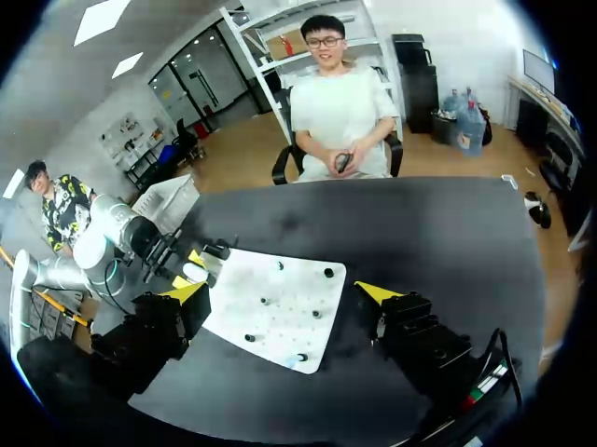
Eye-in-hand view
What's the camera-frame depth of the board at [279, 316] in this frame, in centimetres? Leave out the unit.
25.2
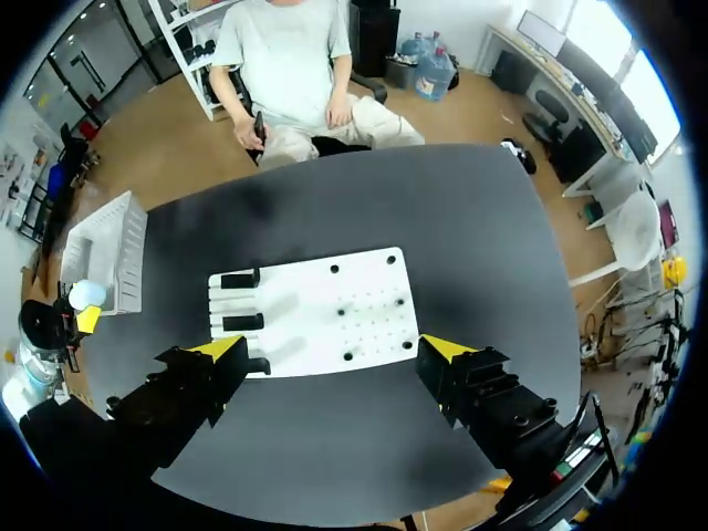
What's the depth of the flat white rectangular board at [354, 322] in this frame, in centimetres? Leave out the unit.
30.6
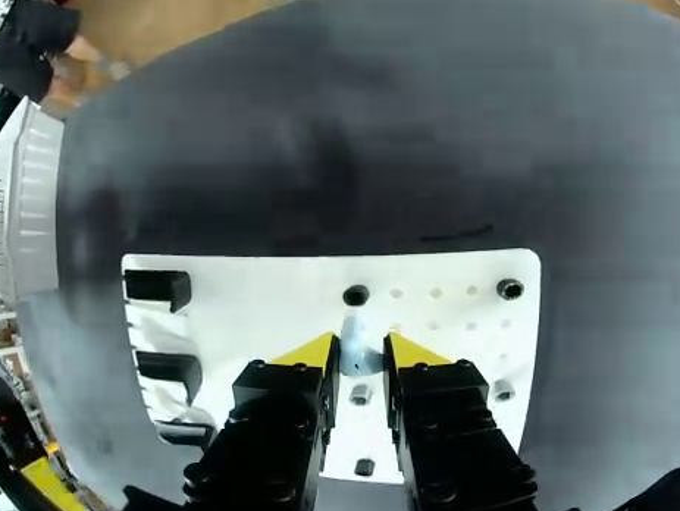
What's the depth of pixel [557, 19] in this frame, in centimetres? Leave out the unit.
12.9
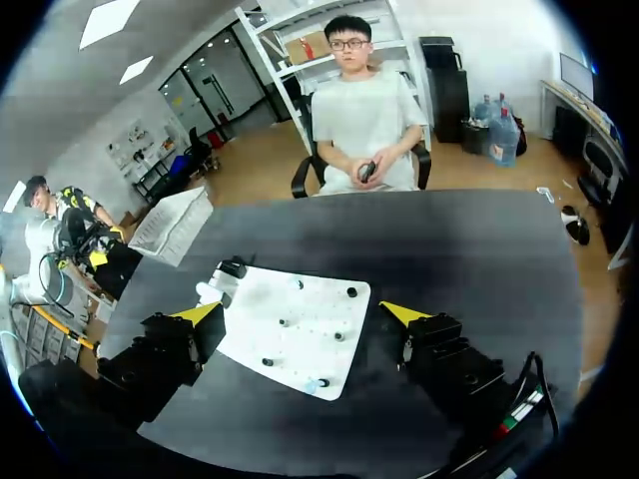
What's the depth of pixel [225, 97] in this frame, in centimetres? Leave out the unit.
346.7
